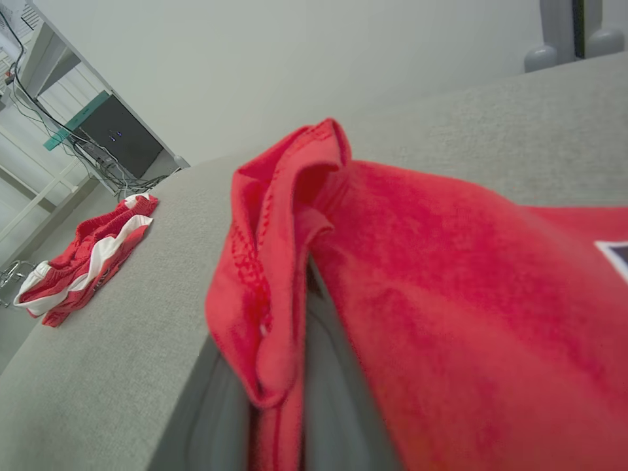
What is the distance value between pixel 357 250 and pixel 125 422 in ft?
0.66

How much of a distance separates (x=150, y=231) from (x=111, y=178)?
1.94 m

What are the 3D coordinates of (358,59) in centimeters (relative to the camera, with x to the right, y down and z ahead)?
(7.5, -30.6, 55.4)

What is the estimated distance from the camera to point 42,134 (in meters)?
2.29

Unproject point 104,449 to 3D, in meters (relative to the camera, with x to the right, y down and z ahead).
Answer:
(-0.140, 0.145, 0.196)

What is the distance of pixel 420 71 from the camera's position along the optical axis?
533 millimetres

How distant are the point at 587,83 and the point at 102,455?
397mm

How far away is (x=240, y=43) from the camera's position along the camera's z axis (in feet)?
1.99

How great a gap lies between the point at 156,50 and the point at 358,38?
0.48 metres

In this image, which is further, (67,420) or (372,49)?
(372,49)

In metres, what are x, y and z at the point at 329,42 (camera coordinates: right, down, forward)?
(0.026, -0.335, 0.547)

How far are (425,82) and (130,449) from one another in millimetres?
610

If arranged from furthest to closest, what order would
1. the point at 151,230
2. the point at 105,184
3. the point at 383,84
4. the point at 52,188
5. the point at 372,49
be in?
the point at 52,188 → the point at 105,184 → the point at 383,84 → the point at 372,49 → the point at 151,230

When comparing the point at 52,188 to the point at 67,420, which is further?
the point at 52,188

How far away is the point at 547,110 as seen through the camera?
8.11 inches

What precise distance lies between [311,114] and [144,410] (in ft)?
2.06

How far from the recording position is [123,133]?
6.128 ft

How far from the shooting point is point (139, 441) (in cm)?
18.5

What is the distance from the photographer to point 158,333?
240 mm

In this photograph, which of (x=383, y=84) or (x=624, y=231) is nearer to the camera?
(x=624, y=231)

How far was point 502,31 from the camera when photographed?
450 millimetres

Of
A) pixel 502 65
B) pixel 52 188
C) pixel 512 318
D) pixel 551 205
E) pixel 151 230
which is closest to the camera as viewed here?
pixel 512 318

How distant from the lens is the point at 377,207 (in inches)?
5.23
